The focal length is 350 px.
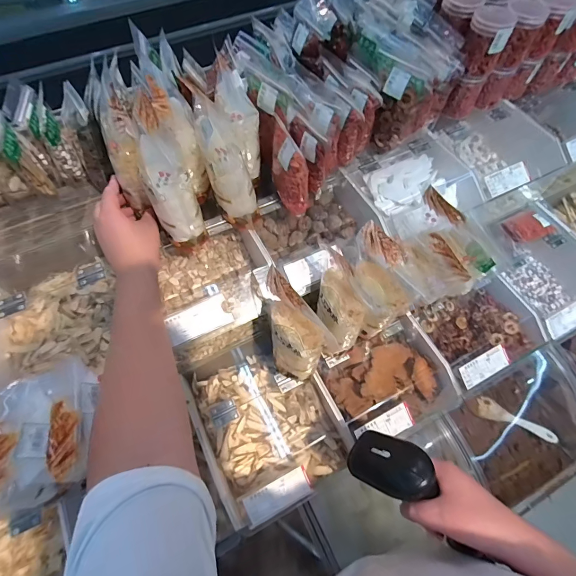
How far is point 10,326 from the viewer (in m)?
0.530

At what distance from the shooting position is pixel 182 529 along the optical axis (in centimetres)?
27.7

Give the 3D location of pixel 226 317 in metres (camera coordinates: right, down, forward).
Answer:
(-0.089, 0.042, 0.509)

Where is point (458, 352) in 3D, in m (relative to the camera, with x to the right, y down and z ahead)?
(0.314, 0.118, 0.651)

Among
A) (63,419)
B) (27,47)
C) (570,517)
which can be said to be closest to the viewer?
(63,419)

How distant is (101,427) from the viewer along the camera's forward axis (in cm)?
33.7

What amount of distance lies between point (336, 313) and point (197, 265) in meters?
0.271

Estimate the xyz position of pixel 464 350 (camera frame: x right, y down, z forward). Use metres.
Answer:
(0.324, 0.114, 0.650)

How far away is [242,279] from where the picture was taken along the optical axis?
1.994 feet

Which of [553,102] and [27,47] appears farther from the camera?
[27,47]

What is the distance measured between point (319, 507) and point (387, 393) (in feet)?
1.409

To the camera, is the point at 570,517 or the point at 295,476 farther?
the point at 570,517

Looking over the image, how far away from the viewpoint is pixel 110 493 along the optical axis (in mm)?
286

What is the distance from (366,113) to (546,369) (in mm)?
749

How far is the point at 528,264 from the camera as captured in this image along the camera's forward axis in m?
0.794

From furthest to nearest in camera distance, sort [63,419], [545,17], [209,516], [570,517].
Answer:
[570,517] → [545,17] → [63,419] → [209,516]

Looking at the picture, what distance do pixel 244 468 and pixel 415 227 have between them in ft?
1.498

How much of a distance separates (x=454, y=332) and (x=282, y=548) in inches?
22.53

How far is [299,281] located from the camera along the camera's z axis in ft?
1.753

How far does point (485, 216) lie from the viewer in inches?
26.62

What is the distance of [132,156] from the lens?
1.502ft

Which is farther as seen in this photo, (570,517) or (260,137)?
(570,517)

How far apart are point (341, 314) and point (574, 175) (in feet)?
2.390
